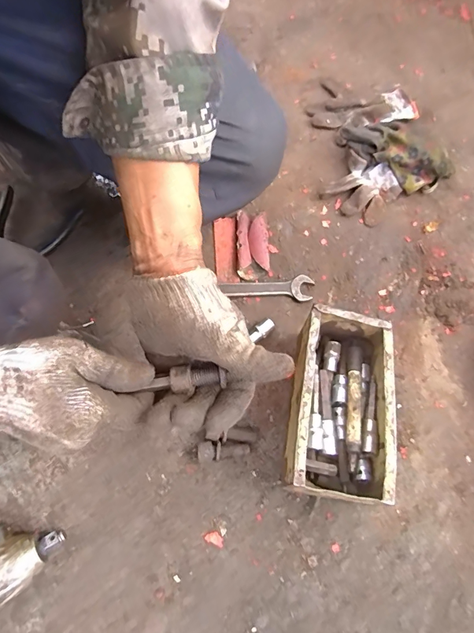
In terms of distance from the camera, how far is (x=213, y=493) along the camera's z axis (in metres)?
0.435

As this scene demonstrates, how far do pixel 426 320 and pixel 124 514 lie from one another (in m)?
0.472

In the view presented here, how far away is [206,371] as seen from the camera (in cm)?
31.6

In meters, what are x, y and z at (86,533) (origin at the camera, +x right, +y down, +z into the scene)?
(-0.168, 0.241, 0.415)

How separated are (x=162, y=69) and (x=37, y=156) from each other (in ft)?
1.184

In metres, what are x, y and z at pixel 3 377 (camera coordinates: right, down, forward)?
(-0.175, 0.046, 0.279)

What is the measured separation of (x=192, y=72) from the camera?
0.913 ft

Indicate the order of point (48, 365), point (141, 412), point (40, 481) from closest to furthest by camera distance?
point (48, 365) < point (141, 412) < point (40, 481)

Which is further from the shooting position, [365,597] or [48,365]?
[365,597]

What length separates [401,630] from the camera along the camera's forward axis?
0.390 m

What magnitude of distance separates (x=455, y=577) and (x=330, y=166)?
59.9cm

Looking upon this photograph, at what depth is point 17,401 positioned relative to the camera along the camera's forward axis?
0.281 meters

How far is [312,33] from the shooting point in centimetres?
76.6

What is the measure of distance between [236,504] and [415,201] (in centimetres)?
54.3

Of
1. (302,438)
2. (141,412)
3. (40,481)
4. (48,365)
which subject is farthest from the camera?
(40,481)

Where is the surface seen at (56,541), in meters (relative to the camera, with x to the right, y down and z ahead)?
(-0.185, 0.230, 0.382)

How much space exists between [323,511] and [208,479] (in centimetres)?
13.8

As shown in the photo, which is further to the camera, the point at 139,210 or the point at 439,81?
the point at 439,81

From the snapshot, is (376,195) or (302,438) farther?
(376,195)

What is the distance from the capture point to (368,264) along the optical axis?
1.886 feet

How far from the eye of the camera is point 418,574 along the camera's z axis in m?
0.413

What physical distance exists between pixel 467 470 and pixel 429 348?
15.8cm

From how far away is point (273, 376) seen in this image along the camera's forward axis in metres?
0.289
